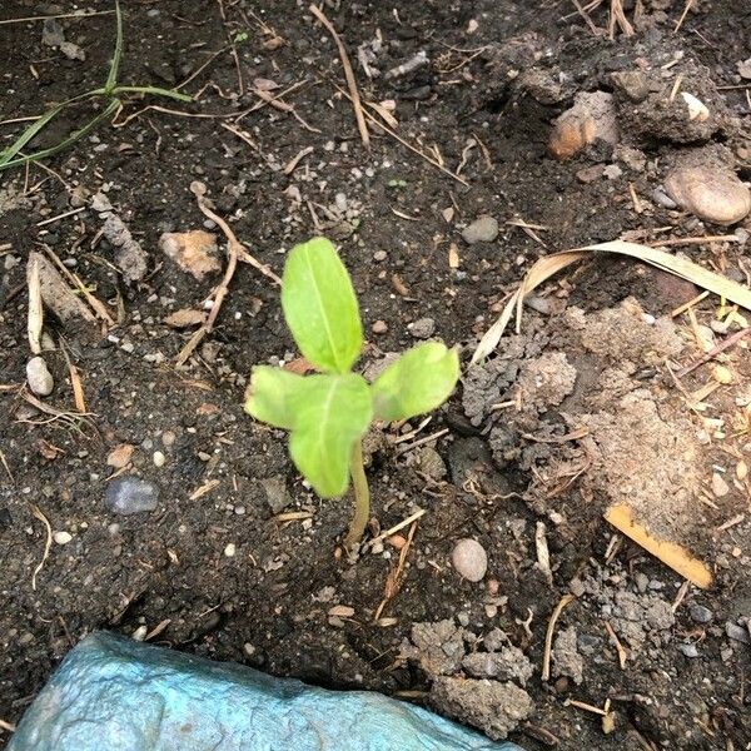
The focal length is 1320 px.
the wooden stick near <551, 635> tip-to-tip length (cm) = 2.7
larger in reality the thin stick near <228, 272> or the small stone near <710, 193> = thin stick
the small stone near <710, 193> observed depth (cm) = 47.7
